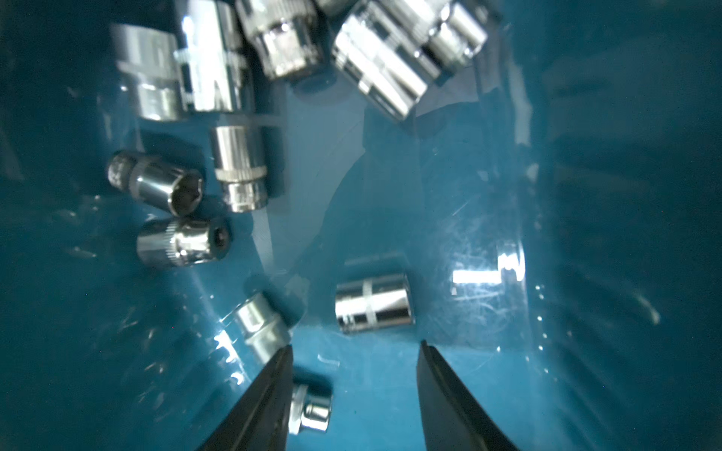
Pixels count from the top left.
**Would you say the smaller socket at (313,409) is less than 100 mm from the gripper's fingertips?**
Yes

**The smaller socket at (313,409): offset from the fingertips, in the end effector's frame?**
Left 20 mm, down 40 mm and forward 6 mm

